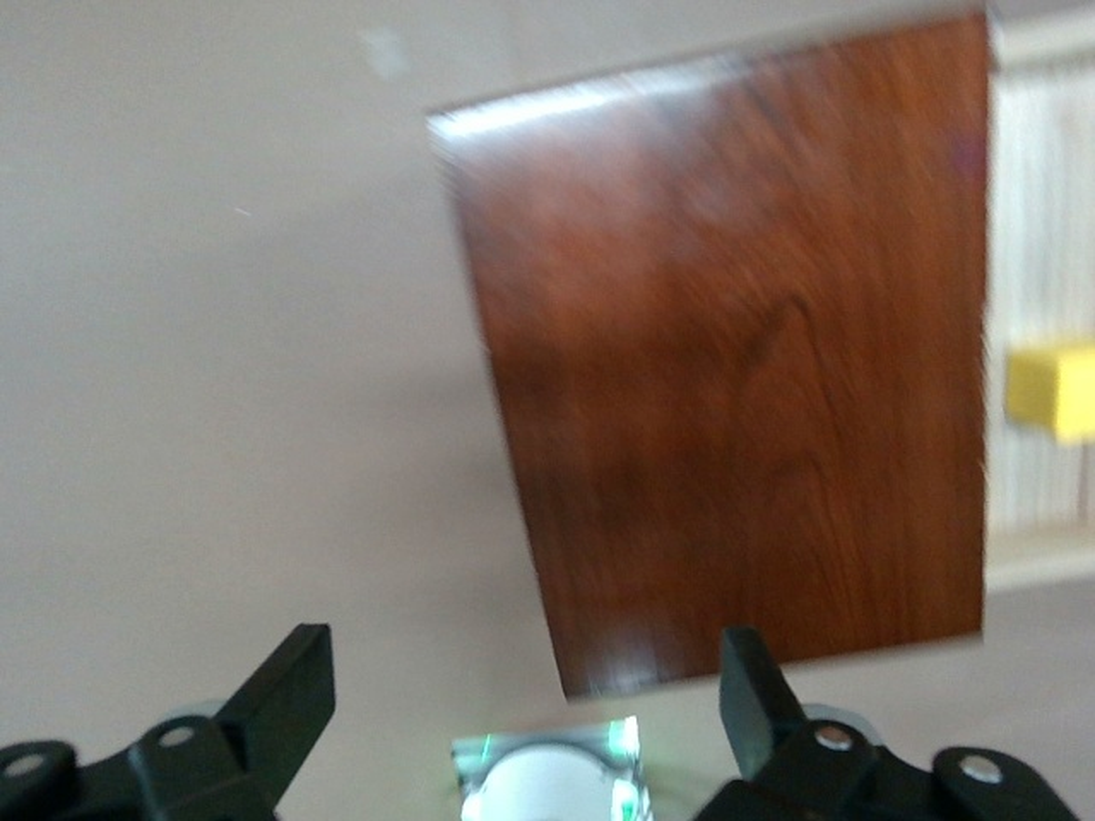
Prompt: I'm curious how wide the box is.
Response: about 25.0 centimeters

Prompt: For the box and the block, which is farther from the camera?
Response: the block

